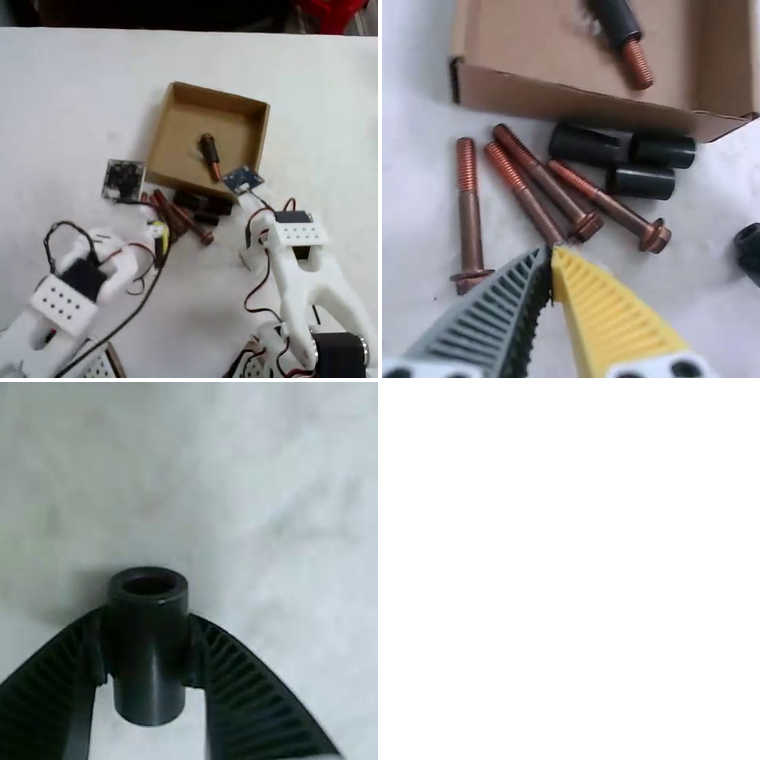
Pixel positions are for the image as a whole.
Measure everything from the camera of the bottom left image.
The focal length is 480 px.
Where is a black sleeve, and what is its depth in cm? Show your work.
Location: (148, 659)
Edge pixels: (146, 566), (146, 726)
Size in the image = 726 - 566 = 160 px
Physical size ≈ 4.3 cm
Depth = focal length × physical size / size in the image = 480 × 4.3 / 160 = 12.9 cm
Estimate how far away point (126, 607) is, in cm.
11.6
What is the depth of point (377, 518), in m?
0.125
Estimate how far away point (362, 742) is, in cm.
15.4
